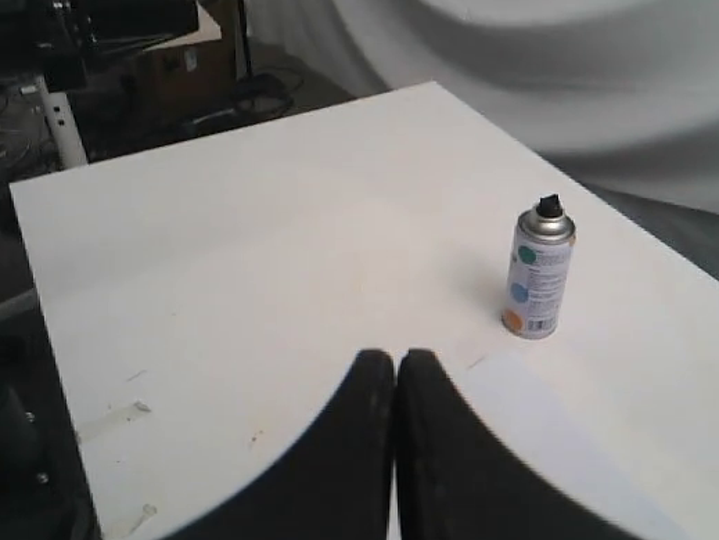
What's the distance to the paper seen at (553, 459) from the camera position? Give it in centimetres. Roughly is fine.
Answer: about 63 centimetres
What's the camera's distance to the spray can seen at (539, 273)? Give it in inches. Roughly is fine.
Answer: about 27 inches
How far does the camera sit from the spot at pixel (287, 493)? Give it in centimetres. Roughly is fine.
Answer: about 7 centimetres
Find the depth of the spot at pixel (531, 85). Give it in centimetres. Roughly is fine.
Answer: about 128 centimetres
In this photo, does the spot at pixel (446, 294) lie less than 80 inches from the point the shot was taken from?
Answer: yes
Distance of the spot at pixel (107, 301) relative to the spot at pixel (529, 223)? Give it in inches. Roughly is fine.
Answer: about 20 inches
